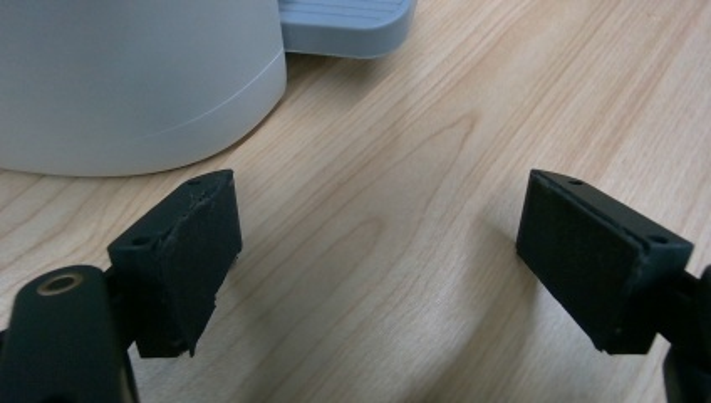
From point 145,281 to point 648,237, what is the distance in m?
0.085

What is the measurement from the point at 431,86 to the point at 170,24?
0.084 m

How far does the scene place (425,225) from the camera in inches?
4.15

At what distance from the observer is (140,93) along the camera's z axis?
0.082 meters

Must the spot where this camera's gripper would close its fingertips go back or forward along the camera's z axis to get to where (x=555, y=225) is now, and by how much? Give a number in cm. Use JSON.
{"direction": "back", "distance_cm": 3.2}

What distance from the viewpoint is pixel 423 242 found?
10.3cm

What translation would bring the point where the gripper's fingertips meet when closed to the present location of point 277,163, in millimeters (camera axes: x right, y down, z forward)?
(-34, -14, 1)

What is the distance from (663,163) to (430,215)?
0.257ft

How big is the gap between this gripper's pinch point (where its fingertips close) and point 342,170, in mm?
18

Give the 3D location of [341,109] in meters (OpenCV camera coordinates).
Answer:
(-0.005, -0.031, 0.122)

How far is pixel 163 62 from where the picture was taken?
0.078 meters

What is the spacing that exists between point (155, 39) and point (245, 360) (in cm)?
7.5

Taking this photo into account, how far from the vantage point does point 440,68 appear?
0.427 ft

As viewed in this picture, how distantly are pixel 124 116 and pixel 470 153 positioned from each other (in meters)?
0.096

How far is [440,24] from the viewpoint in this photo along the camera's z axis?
0.139m

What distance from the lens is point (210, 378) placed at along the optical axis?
8.8 centimetres

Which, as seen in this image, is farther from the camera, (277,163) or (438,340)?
(277,163)

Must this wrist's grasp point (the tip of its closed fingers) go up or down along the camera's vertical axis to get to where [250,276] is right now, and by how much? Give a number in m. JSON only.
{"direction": "down", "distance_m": 0.018}

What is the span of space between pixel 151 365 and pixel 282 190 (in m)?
0.056

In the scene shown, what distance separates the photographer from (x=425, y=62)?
0.429 ft

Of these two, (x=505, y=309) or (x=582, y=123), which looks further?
(x=582, y=123)

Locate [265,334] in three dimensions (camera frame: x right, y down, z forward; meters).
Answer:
(-0.023, 0.034, 0.093)

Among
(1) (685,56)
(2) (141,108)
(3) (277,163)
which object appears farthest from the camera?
(1) (685,56)

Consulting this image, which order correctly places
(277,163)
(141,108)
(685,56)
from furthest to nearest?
(685,56)
(277,163)
(141,108)

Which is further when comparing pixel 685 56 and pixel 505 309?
pixel 685 56

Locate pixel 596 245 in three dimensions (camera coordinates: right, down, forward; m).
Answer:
(0.046, 0.008, 0.069)

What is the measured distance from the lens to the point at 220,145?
4.23 inches
